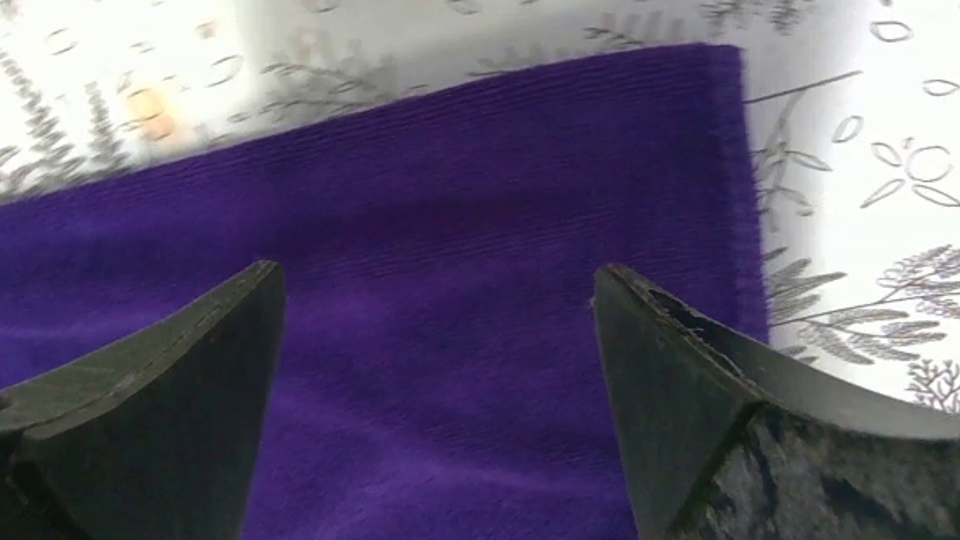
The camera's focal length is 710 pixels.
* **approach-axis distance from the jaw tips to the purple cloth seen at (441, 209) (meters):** 0.023
